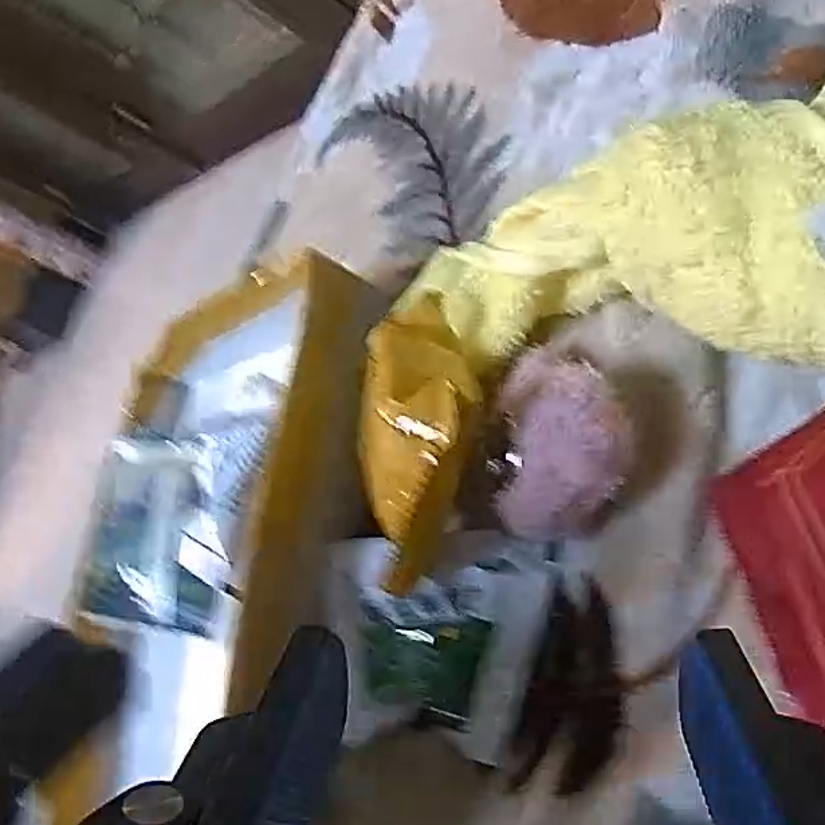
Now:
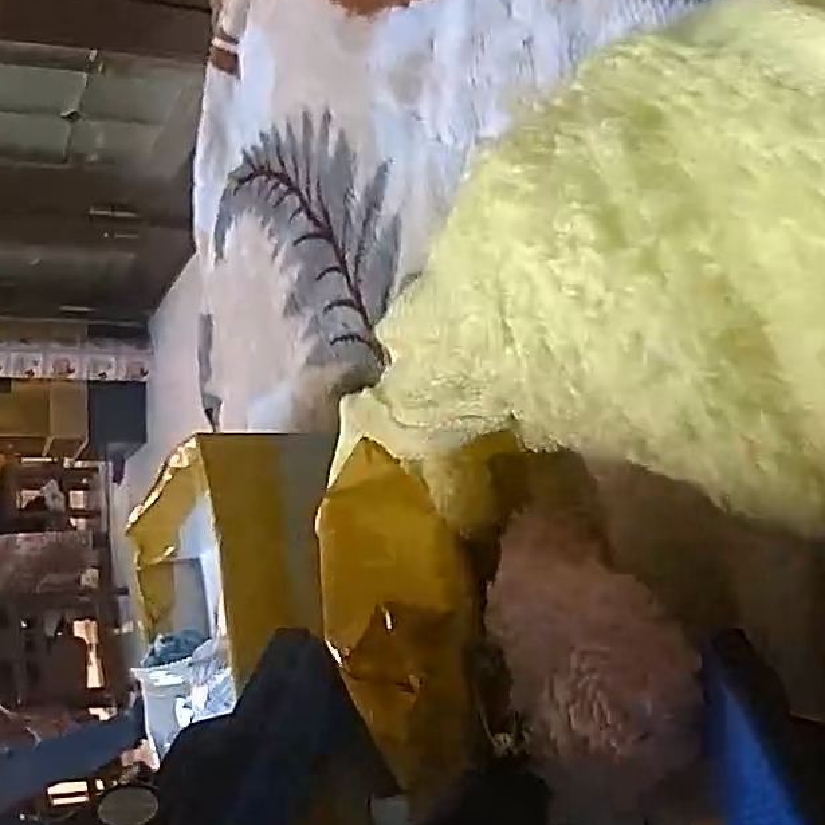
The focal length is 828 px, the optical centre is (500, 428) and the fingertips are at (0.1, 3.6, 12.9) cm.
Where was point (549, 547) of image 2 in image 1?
[566, 356]
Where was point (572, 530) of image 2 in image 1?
[580, 354]
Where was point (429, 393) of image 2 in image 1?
[550, 232]
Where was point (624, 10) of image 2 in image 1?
[715, 96]
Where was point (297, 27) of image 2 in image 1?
[461, 24]
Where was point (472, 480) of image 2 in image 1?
[530, 309]
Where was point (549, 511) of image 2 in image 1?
[556, 349]
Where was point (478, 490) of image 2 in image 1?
[527, 317]
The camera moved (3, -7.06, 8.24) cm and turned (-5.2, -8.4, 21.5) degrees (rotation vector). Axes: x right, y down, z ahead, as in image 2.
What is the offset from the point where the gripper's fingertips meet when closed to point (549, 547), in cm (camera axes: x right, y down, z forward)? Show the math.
Same point in image 1: (566, 356)
Lens distortion: small
With the camera's turn undone = (566, 356) rotated by (5.2, 8.4, -21.5) degrees = (643, 236)
Parallax in y = 236 - 547 = -311 px
Pixels from centre = 236 - 428 = -192 px
Depth = (focal length * move down - pixels from centre * move ahead) / parallax = (828 * (-7.06) - (-192) * 8.24) / (-311) = (-5845.68 - (-1582.08)) / (-311) = -4263.6 / (-311) = 13.7 cm
Right of the camera = (x - centre x) * depth / focal length = (549 - 500) * 13.7 / 828 = 0.8 cm
Down from the camera = (y - centre y) * depth / focal length = (547 - 428) * 13.7 / 828 = 2.0 cm
Offset = (right, down, depth) - fingertips = (0.8, 2.0, 13.7) - (0.1, 3.6, 12.9) = (0.7, -1.6, 0.8) cm
Between the fingers? maybe
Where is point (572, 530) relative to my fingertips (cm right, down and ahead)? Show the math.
Same point in image 1: (580, 354)
Lens distortion: small
With the camera's turn undone = (580, 354) rotated by (5.2, 8.4, -21.5) degrees = (656, 228)
Parallax in y = 228 - 530 = -302 px
Pixels from centre = 228 - 428 = -200 px
Depth = (focal length * move down - pixels from centre * move ahead) / parallax = (828 * (-7.06) - (-200) * 8.24) / (-302) = (-5845.68 - (-1648)) / (-302) = -4197.68 / (-302) = 13.9 cm
Right of the camera = (x - centre x) * depth / focal length = (572 - 500) * 13.9 / 828 = 1.2 cm
Down from the camera = (y - centre y) * depth / focal length = (530 - 428) * 13.9 / 828 = 1.7 cm
Offset = (right, down, depth) - fingertips = (1.2, 1.7, 13.9) - (0.1, 3.6, 12.9) = (1.1, -1.9, 1.0) cm
Between the fingers? maybe
